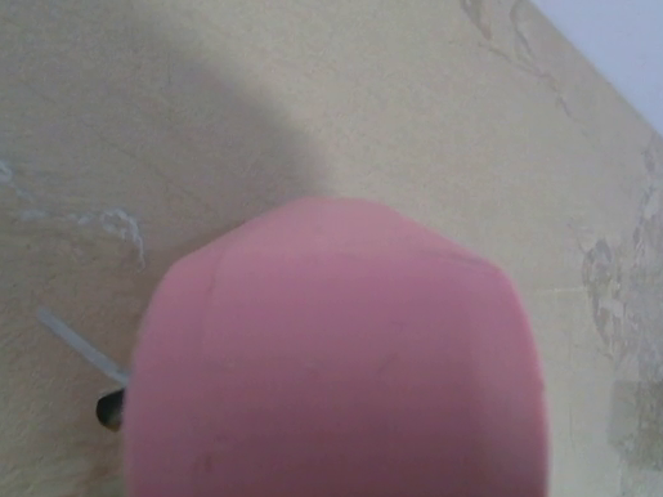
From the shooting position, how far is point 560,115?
33.8 cm

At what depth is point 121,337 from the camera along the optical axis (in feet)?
0.434

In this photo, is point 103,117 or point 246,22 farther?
point 246,22

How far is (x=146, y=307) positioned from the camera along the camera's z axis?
138mm

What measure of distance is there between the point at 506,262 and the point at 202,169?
0.566 ft

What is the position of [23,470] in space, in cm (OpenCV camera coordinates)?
(-7.1, 5.1, 11.4)

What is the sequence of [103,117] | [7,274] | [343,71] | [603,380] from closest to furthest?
[7,274]
[103,117]
[343,71]
[603,380]

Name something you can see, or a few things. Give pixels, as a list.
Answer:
- pink block (334,376)

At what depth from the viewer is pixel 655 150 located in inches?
18.42

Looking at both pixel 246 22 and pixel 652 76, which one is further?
pixel 652 76

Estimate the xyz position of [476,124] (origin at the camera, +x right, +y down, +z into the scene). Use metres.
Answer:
(0.077, -0.066, 0.266)

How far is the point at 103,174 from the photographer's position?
0.447ft

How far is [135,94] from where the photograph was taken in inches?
5.75

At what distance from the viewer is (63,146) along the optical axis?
13.1cm

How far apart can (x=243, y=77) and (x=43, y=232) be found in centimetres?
8.4

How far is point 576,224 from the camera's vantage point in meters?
0.326

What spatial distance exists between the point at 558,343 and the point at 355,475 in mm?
261
